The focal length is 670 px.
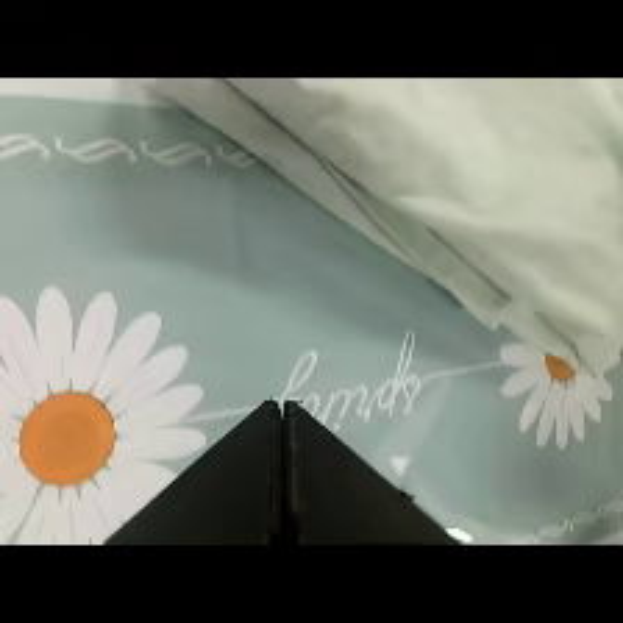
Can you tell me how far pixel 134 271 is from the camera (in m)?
0.28

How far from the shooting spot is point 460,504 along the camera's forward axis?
1.264 ft

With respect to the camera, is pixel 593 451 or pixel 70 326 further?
pixel 593 451

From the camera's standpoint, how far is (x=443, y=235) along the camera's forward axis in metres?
0.37

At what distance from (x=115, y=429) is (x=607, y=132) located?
1.203 ft

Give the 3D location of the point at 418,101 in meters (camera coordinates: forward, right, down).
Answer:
(0.354, 0.068, -0.117)

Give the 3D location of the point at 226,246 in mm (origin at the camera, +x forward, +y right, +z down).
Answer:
(300, -29, -34)

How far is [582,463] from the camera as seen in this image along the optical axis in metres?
0.45

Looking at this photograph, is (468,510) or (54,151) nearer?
(54,151)

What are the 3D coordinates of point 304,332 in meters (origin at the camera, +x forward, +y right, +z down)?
(0.324, 0.007, 0.005)

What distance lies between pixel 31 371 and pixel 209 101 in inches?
5.37

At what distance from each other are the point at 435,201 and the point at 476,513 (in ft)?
0.60

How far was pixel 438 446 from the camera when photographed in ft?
1.23

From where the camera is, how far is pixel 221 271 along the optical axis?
11.77 inches

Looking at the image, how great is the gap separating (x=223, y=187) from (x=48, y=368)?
10.8cm

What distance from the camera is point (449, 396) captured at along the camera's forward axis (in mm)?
378

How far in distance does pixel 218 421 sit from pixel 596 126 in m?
0.32

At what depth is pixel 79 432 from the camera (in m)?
0.27

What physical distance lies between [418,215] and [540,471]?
18.8 centimetres

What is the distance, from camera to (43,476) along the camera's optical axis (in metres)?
0.26
